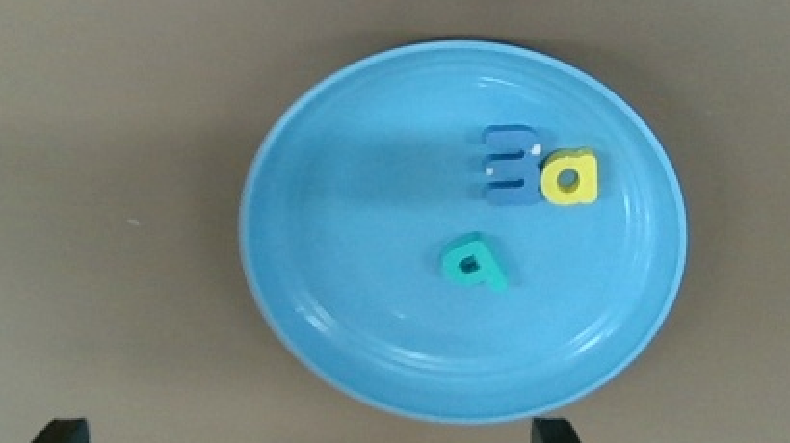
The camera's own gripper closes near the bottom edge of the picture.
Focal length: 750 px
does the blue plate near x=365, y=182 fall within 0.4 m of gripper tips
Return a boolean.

True

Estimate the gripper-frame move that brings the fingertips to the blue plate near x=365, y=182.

0.012 m right; 0.033 m up; 0.186 m forward

